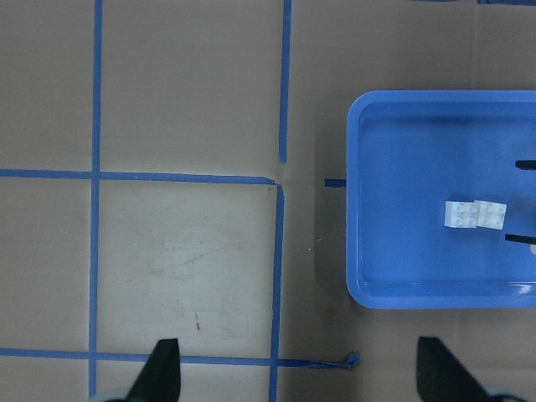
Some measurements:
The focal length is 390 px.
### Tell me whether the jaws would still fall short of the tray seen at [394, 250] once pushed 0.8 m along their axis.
no

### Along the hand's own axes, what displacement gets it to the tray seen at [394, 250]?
Shift 5.8 in right, 1.8 in down and 13.6 in forward.

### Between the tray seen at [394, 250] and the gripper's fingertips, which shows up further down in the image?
The gripper's fingertips are further down in the image.

